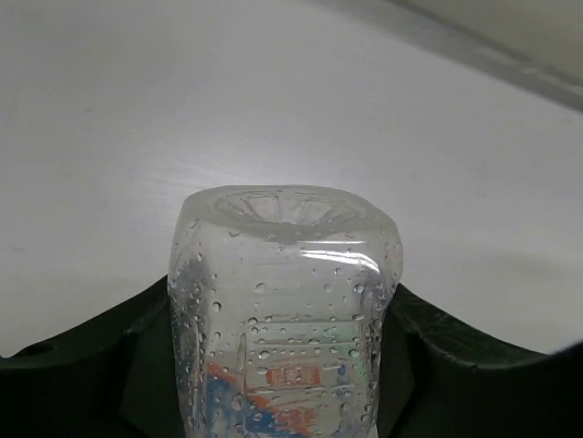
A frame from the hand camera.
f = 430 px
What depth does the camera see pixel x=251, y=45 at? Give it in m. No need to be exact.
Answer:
0.39 m, roughly.
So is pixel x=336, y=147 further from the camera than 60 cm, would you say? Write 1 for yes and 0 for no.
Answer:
0
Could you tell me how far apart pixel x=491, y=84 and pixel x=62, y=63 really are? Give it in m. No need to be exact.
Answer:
~0.46 m
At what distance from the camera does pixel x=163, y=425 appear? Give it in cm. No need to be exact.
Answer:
10 cm, roughly.
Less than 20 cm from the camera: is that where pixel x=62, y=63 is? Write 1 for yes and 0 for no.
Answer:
0
